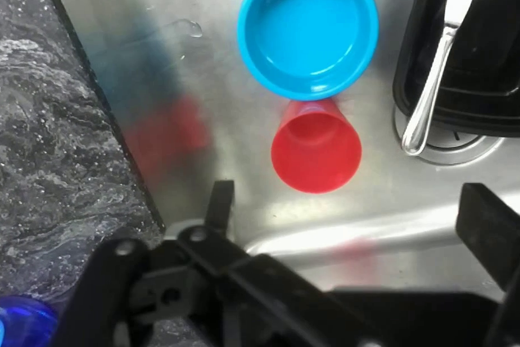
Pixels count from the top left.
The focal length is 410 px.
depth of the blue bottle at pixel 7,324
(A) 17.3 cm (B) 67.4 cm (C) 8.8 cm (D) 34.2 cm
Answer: D
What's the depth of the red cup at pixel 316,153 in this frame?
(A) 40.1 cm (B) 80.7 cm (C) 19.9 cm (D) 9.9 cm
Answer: A
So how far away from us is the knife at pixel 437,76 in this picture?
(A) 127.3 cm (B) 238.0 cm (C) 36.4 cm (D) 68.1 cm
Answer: C
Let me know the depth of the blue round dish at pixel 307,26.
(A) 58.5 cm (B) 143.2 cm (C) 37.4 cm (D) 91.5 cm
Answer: C
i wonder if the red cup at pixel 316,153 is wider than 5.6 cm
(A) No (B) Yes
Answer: B
